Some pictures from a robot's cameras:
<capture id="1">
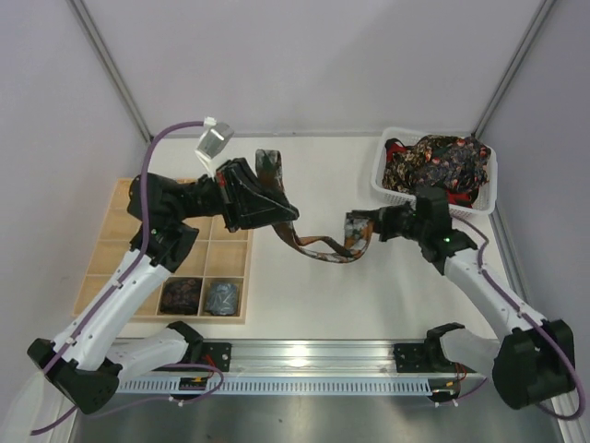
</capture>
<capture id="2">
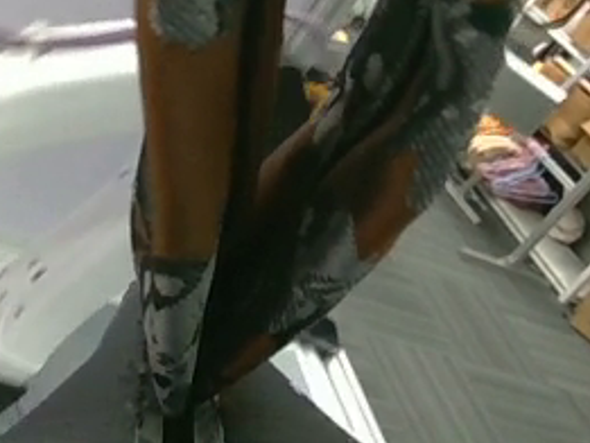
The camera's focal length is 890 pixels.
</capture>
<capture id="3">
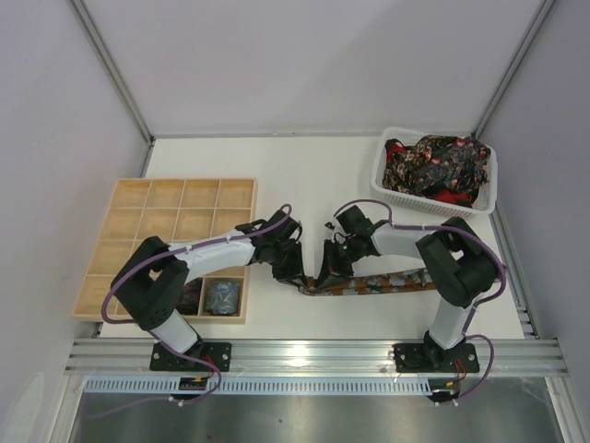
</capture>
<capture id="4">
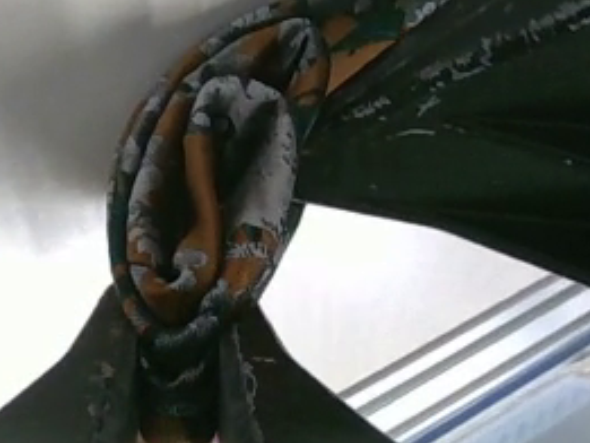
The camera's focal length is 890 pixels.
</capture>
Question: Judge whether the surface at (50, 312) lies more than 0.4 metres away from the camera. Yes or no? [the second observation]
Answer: yes

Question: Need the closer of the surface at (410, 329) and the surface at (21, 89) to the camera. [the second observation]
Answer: surface at (21, 89)

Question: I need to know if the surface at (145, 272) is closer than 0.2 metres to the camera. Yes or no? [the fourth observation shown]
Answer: yes

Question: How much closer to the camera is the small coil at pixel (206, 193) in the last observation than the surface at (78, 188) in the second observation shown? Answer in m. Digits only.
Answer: 0.790

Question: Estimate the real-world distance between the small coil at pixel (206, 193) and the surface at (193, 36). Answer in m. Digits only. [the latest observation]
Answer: 0.039

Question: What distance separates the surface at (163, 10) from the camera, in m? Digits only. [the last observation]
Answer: 0.148

